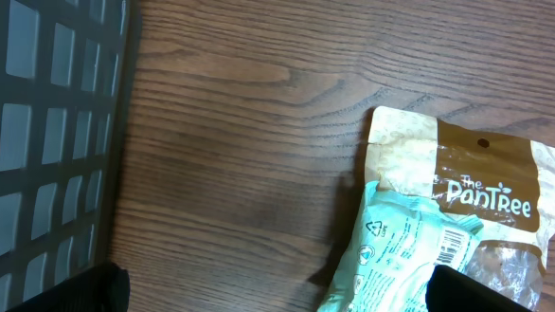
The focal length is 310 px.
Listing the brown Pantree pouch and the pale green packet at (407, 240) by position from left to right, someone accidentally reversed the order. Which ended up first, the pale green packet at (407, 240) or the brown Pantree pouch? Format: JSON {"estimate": "the brown Pantree pouch"}
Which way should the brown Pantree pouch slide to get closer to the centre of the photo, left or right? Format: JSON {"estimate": "left"}
